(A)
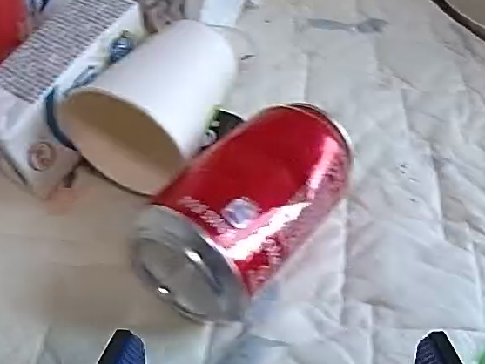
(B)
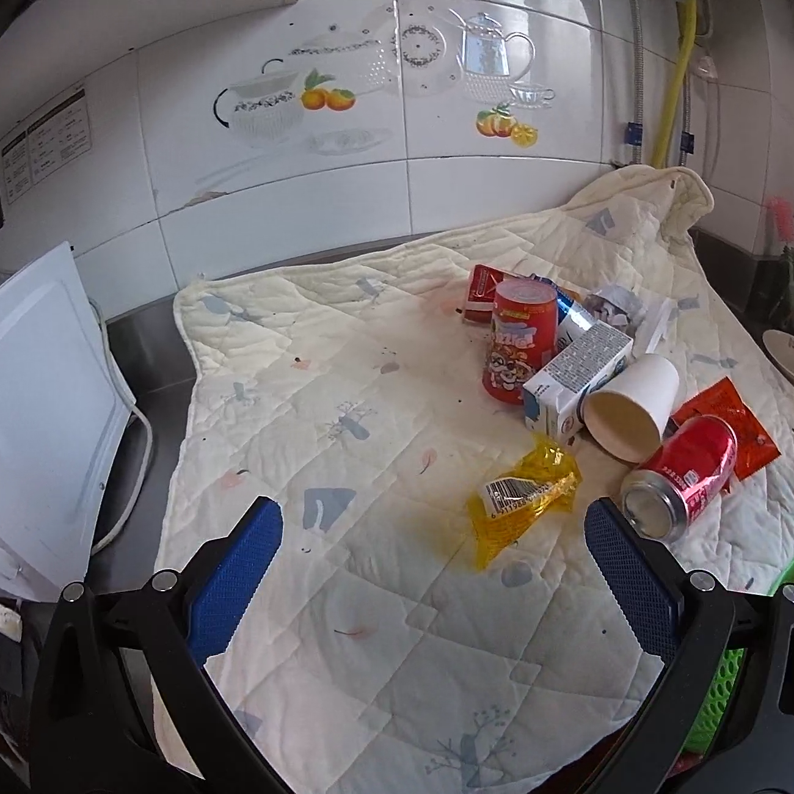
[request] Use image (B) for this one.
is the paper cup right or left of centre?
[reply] right
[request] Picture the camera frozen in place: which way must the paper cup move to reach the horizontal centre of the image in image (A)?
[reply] right
